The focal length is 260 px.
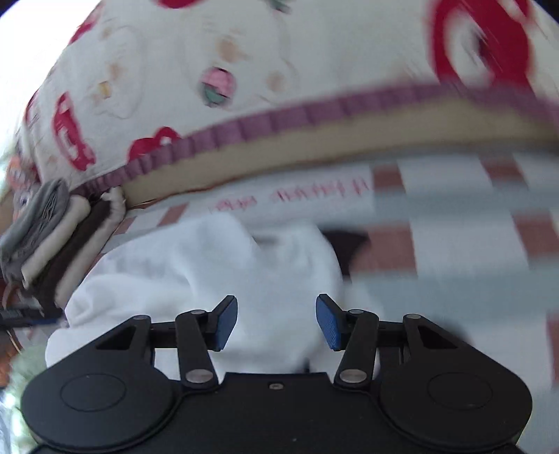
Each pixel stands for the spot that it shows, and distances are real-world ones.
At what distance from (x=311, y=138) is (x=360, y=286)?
0.926ft

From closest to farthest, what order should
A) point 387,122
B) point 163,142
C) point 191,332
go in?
point 191,332, point 387,122, point 163,142

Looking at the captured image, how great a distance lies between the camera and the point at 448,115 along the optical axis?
1.036ft

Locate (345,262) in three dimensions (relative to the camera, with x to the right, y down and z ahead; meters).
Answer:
(0.073, 0.021, 0.274)

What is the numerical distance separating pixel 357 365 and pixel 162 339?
2.77 inches

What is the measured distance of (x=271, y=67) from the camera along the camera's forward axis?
341mm

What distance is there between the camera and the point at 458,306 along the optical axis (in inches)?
7.43

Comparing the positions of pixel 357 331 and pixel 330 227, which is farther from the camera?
pixel 330 227

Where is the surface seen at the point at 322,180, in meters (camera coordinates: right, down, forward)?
(0.071, -0.099, 0.400)

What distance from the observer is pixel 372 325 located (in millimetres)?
85

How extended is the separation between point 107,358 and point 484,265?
291 mm

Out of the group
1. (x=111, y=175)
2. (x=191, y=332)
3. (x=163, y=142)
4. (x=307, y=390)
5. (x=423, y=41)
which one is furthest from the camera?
(x=111, y=175)

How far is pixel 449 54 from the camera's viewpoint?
0.235m

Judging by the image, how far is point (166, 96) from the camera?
1.349 feet

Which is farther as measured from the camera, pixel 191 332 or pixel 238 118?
pixel 238 118

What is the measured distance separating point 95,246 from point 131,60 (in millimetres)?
457

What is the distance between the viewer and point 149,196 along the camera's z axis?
629 millimetres

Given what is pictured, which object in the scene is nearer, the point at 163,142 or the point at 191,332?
the point at 191,332

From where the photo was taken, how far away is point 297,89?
0.360 metres

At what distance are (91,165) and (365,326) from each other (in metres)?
0.796

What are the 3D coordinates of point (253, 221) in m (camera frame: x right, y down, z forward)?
(-0.037, -0.032, 0.393)

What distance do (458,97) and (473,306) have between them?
12.63 inches

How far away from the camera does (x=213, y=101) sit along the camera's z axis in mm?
404
